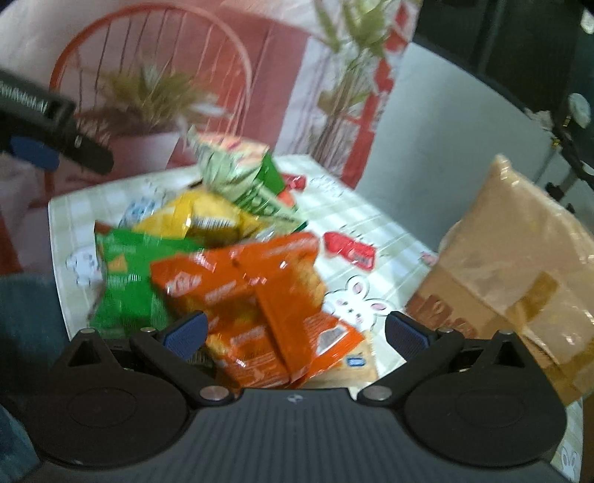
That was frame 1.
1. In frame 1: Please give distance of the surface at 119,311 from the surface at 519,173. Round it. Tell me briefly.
Roughly 177 centimeters in a straight line.
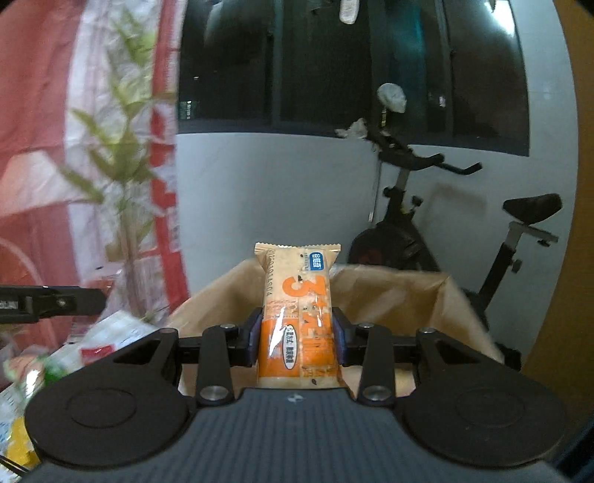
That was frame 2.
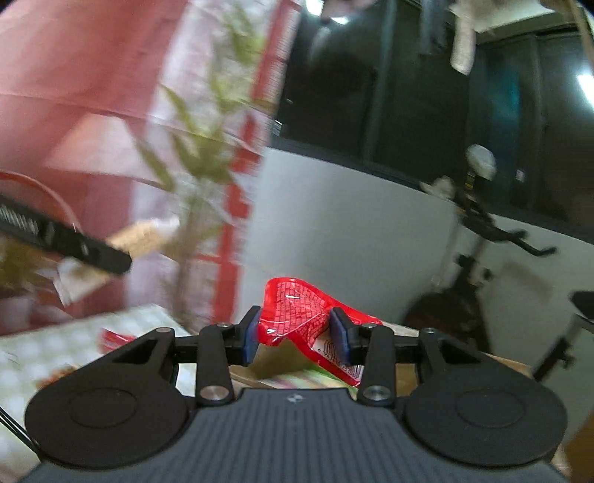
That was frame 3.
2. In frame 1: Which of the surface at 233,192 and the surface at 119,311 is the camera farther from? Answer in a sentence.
That would be the surface at 233,192.
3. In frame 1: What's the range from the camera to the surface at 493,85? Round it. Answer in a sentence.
It's roughly 98 centimeters from the lens.
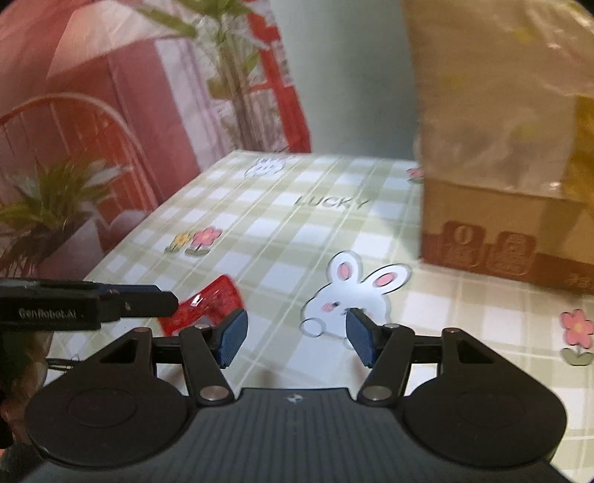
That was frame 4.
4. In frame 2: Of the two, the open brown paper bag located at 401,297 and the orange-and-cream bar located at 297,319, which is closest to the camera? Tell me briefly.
Should be the orange-and-cream bar.
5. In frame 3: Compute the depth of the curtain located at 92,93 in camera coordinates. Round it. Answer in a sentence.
It's about 37 centimeters away.
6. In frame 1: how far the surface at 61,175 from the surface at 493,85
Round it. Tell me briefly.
171 centimeters
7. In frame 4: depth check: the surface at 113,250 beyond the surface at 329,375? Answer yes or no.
Yes
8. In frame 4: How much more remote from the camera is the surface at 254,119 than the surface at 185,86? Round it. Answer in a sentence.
Depth difference is 17 centimeters.
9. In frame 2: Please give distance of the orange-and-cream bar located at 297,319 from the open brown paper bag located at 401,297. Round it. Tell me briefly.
Best guess: 28 centimeters.
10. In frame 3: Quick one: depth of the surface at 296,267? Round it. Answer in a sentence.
The depth is 124 centimeters.
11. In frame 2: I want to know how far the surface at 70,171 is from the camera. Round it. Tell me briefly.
Approximately 46 centimeters.
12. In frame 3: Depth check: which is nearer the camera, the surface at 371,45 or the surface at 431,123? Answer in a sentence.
The surface at 371,45 is closer to the camera.
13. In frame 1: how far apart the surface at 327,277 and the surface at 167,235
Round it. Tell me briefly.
Somewhere around 20 centimeters.
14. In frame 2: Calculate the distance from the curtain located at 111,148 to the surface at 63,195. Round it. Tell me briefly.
Somewhere around 18 centimeters.
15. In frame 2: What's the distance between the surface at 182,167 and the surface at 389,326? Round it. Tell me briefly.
About 102 centimeters, straight-line.
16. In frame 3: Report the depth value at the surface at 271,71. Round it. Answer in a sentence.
The surface at 271,71 sits about 73 centimeters away.
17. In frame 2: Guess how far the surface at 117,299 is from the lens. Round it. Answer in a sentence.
Its depth is about 64 centimeters.
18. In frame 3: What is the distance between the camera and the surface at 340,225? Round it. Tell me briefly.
Somewhere near 125 centimeters.
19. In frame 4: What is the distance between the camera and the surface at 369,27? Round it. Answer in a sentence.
I'd say 88 centimeters.
